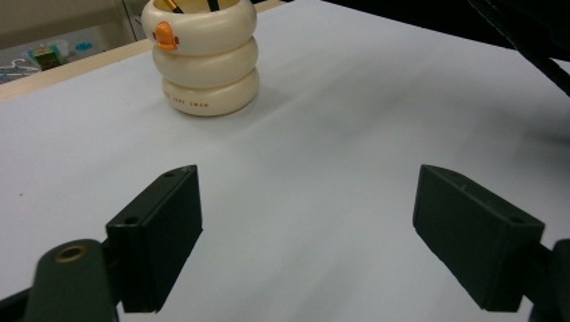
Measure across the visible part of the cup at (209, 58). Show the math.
Physical size: about 9.5 cm
Endpoints: (153, 58), (257, 58)
Size in pixels = 257 - 153 = 104 px
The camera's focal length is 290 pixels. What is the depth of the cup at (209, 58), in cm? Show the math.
Distance from the camera = focal length * physical size / size in pixels = 290 * 9.5 / 104 = 26.5 cm
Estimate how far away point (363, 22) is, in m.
0.492
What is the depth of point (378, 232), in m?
0.206
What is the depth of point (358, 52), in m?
0.411
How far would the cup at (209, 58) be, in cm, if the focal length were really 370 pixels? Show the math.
Distance from the camera = focal length * physical size / size in pixels = 370 * 9.5 / 104 = 33.8 cm
